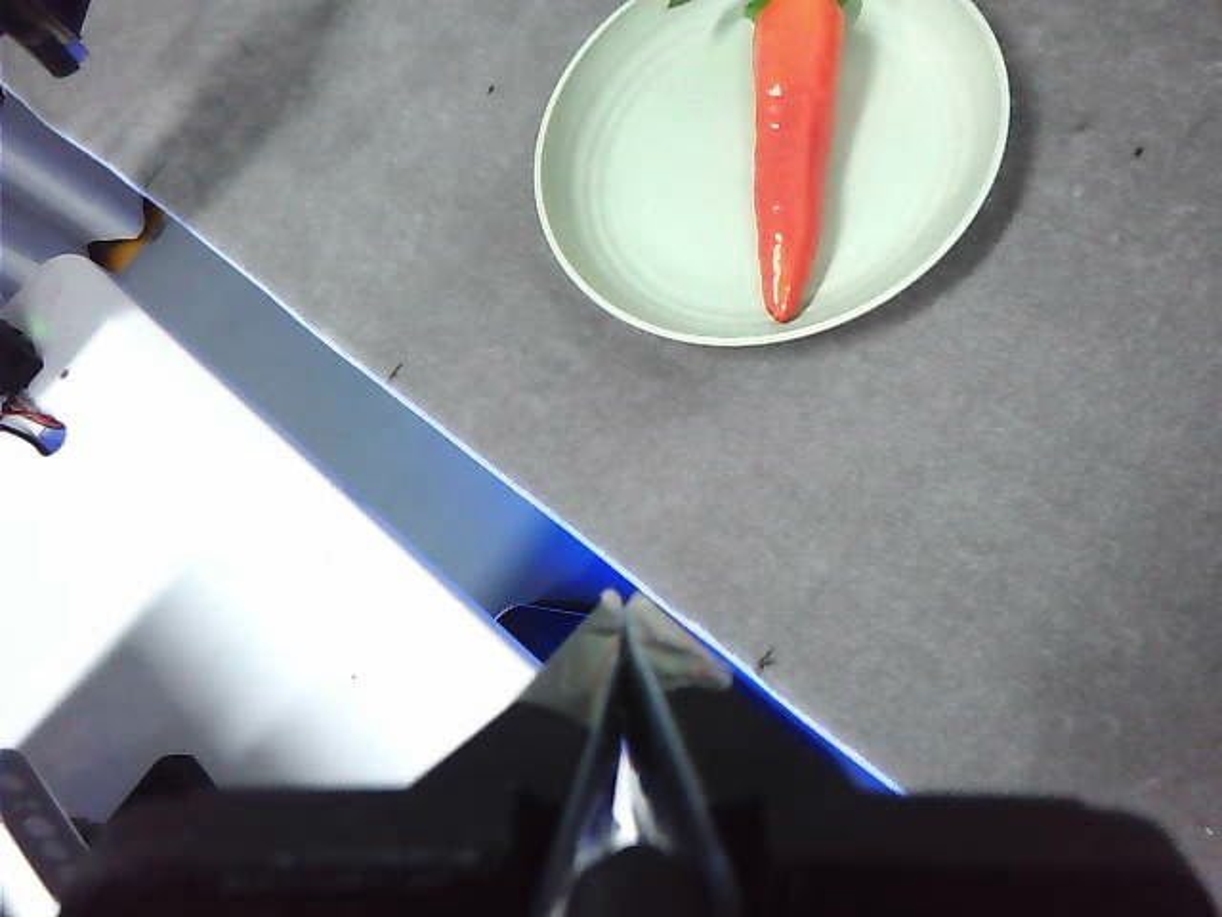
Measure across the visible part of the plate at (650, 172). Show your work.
Real span ≈ 19.4 cm
Opposite edges: (535, 172), (997, 172)
Span in pixels = 997 − 535 = 462 px
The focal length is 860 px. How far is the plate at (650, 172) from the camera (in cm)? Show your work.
Depth = focal length × real span ÷ span in pixels = 860 × 19.4 ÷ 462 = 36.1 cm
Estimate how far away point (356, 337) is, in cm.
42.2
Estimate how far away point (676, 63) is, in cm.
41.2
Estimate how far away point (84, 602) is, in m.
0.438
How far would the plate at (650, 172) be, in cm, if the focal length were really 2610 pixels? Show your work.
Depth = focal length × real span ÷ span in pixels = 2610 × 19.4 ÷ 462 = 109.6 cm
